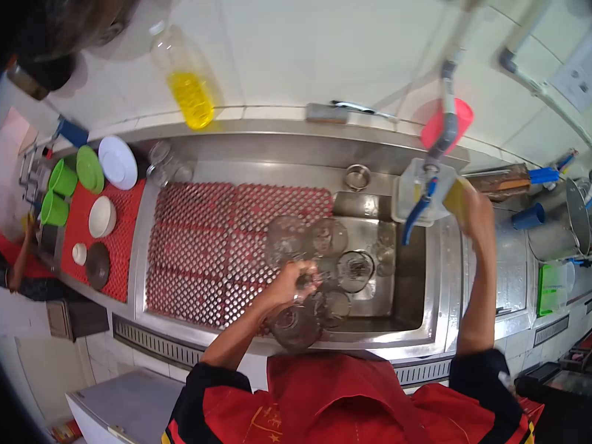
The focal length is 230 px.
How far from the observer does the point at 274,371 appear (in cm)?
43.3

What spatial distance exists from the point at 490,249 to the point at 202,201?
0.72 metres

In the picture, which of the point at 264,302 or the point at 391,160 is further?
the point at 391,160

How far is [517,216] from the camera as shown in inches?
21.86

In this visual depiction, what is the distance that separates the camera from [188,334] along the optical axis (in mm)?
573

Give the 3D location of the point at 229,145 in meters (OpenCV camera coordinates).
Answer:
(-0.194, -0.217, 0.607)

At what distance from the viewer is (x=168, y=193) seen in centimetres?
66.5

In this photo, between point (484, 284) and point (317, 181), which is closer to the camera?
point (484, 284)

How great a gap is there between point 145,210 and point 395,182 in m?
0.80

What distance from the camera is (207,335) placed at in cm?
57.1

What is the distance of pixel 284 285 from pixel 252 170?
364 mm

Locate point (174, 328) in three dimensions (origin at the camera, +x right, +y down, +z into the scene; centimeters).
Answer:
(-38.2, 32.3, 57.8)

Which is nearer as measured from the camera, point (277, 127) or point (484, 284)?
point (484, 284)

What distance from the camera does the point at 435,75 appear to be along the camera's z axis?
34.1 cm

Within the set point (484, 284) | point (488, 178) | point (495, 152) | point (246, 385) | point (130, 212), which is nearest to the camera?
point (484, 284)

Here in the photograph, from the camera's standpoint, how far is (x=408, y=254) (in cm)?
75.8

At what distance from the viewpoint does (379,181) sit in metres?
0.68

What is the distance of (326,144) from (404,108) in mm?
224

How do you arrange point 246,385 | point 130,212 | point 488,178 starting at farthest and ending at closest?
point 130,212 → point 488,178 → point 246,385

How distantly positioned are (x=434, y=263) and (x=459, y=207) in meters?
0.31

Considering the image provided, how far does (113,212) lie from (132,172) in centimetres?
18.1

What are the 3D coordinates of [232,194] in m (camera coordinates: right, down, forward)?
(-0.190, -0.082, 0.660)

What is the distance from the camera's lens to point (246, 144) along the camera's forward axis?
60.0cm
